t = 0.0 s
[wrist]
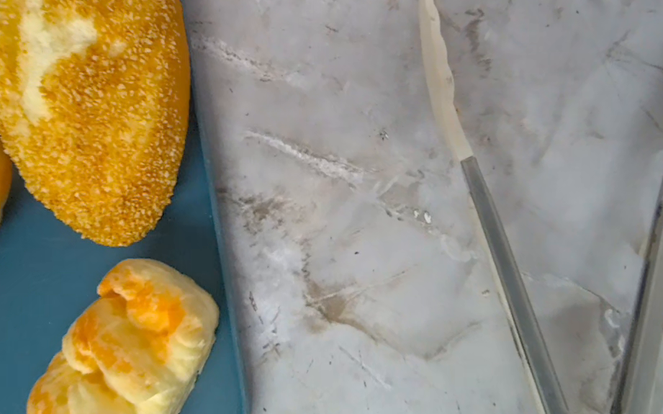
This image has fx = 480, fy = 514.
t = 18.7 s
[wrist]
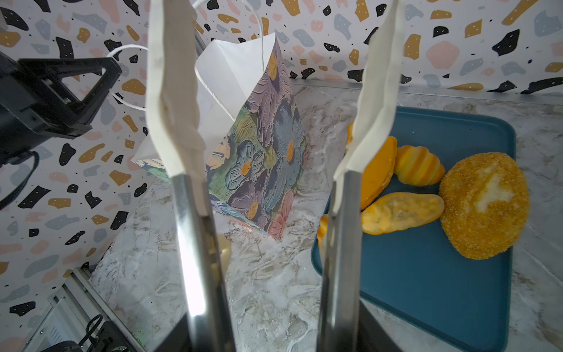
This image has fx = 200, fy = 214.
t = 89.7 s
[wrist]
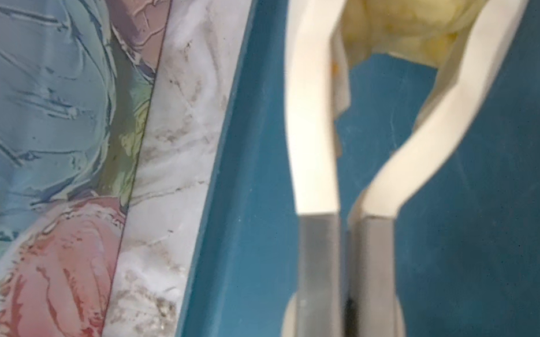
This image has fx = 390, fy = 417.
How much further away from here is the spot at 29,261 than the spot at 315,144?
8.7 centimetres
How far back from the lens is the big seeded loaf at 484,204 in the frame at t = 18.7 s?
28.0 centimetres
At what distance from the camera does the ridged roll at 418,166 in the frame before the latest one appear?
34.0 centimetres
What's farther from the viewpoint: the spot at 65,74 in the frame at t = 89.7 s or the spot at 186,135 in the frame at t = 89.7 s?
The spot at 186,135 in the frame at t = 89.7 s
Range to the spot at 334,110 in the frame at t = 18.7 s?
51.3 centimetres
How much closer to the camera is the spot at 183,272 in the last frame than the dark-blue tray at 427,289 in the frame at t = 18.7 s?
12.8 centimetres
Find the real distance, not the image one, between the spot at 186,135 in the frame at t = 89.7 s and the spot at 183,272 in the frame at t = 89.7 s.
5.7 centimetres
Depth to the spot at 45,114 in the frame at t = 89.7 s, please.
15.6 centimetres
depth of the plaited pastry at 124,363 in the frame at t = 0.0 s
20.5 centimetres
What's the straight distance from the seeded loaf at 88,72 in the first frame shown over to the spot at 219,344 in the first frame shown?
13.6 centimetres
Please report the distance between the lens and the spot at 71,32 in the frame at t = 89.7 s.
16.4 centimetres
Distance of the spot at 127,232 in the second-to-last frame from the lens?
54.8 centimetres
